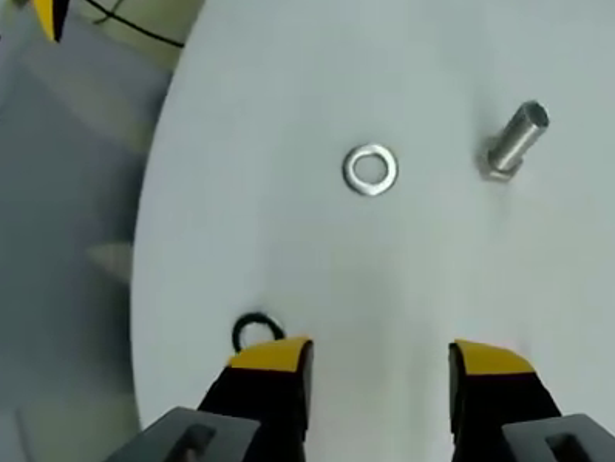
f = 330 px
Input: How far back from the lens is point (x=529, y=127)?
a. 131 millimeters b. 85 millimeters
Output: a
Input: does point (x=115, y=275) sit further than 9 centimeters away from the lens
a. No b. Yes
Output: b
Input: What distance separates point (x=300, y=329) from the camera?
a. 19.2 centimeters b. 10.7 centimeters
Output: a
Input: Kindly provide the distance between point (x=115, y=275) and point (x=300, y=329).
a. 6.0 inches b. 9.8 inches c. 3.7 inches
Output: a
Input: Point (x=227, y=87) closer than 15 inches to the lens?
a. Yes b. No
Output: a
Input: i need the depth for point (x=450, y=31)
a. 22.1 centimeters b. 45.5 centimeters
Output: a
